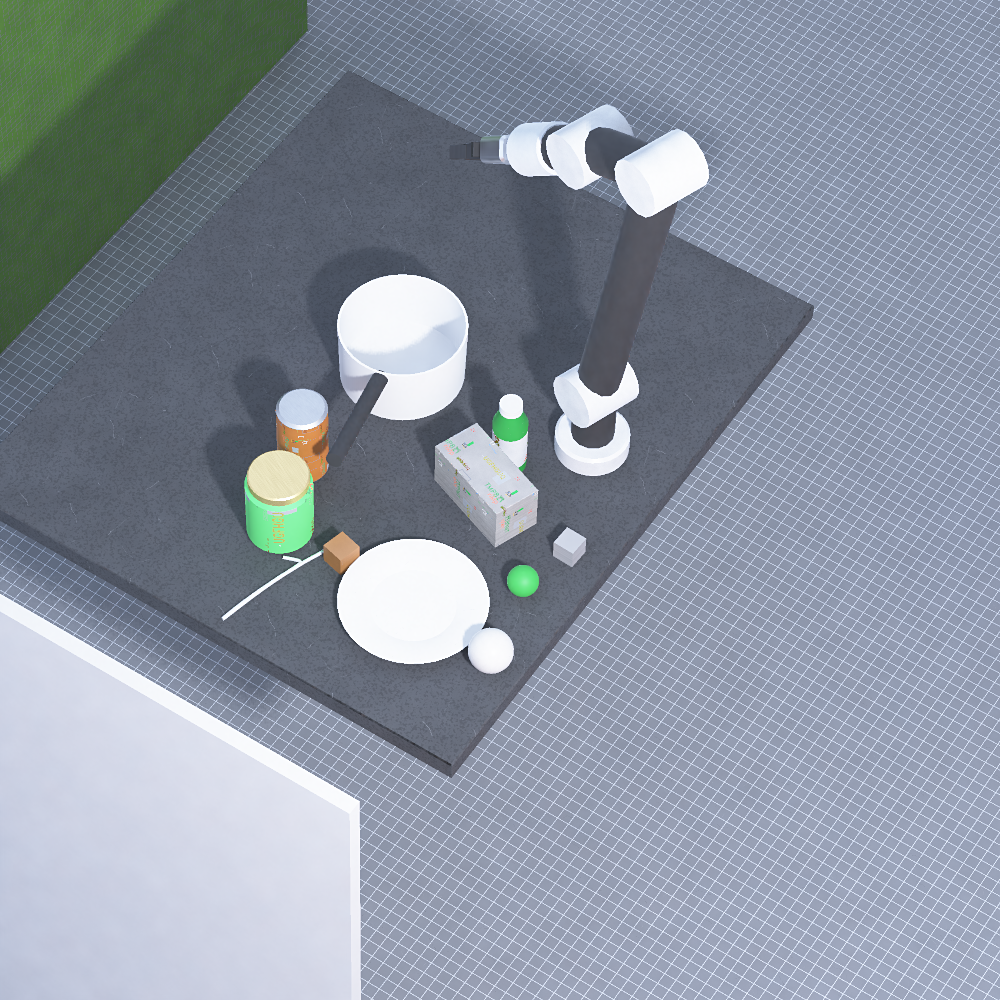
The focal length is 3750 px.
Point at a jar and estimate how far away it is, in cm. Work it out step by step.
Pixel: (279, 502)
Edge pixels: (277, 450), (281, 552)
Apparent span = sqrt((281 - 277)^2 + (552 - 450)^2) = 102 px
Real span: about 13.2 cm
Distance = focal length * real span / apparent span = 3750 * 13.2 / 102 = 485.3 cm
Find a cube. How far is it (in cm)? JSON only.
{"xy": [341, 552], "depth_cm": 470.9}
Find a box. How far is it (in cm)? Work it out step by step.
Pixel: (486, 484)
Edge pixels: (446, 440), (525, 529)
Apparent span = sqrt((525 - 446)^2 + (529 - 440)^2) = 119 px
Real span: about 15.1 cm
Distance = focal length * real span / apparent span = 3750 * 15.1 / 119 = 475.8 cm
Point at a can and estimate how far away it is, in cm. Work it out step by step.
Pixel: (304, 428)
Edge pixels: (277, 435), (328, 435)
Apparent span = 328 - 277 = 51 px
Real span: about 6.4 cm
Distance = focal length * real span / apparent span = 3750 * 6.4 / 51 = 470.6 cm
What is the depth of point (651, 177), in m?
4.279
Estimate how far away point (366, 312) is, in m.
4.930
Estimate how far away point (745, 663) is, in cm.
568.1
